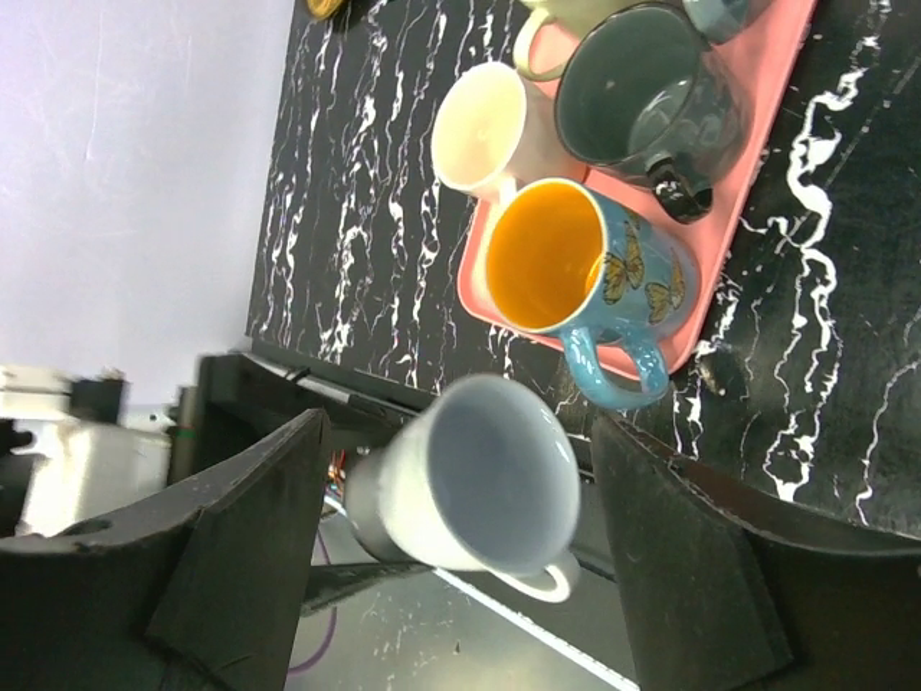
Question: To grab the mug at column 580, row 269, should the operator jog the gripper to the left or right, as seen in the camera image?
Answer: right

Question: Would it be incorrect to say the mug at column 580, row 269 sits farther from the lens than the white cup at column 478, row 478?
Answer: no

